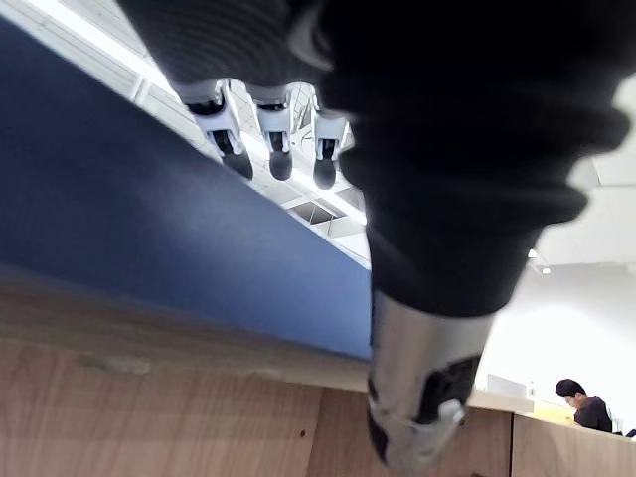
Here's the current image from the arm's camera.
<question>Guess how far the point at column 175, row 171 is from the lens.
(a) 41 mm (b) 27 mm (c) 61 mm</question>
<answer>(c)</answer>
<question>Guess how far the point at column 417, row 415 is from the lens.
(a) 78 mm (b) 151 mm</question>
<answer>(a)</answer>
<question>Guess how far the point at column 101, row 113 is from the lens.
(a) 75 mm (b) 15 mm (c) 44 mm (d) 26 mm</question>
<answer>(c)</answer>
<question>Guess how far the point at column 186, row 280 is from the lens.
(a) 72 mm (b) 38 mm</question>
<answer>(a)</answer>
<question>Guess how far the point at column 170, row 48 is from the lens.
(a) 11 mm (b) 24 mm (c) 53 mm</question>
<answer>(c)</answer>
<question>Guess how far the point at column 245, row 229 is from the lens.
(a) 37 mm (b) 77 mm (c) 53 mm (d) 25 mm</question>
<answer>(b)</answer>
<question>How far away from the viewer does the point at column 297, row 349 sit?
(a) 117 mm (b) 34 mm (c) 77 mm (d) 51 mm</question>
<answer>(c)</answer>
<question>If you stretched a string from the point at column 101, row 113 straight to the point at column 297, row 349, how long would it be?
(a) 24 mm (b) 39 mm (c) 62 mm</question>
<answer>(c)</answer>
